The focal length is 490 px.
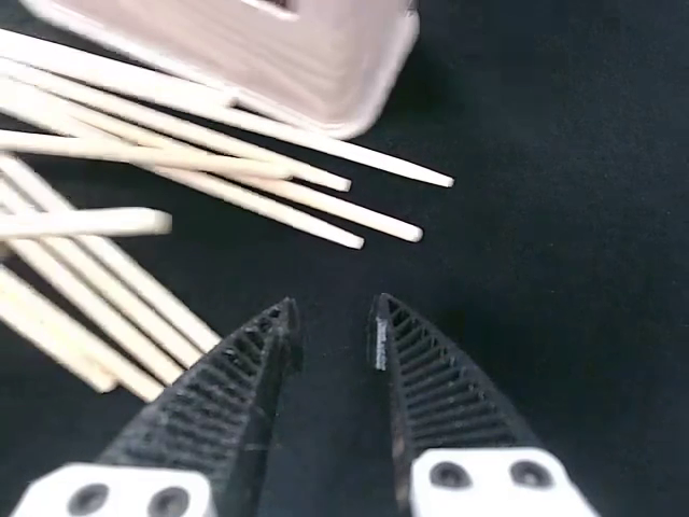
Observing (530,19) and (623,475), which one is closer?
(623,475)

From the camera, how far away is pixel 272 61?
15.3cm

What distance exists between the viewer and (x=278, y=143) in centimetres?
18.3

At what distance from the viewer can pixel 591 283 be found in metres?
0.179

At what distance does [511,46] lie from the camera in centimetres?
20.0

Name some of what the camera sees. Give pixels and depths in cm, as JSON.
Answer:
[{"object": "loose chopsticks", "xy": [97, 222], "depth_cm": 17.1}]

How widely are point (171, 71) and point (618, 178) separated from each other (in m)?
0.175

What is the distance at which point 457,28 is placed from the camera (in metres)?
0.200

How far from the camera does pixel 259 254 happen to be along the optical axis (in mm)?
173

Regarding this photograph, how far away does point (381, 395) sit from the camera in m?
0.165

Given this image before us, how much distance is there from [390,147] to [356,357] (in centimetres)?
7.9

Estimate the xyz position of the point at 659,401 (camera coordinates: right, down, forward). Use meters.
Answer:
(0.112, 0.052, 0.171)

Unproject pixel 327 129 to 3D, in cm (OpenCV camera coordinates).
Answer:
(-0.4, -4.5, 18.2)

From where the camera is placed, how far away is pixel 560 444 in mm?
165

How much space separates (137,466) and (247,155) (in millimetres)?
122

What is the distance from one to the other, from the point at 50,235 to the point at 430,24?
16.5 centimetres
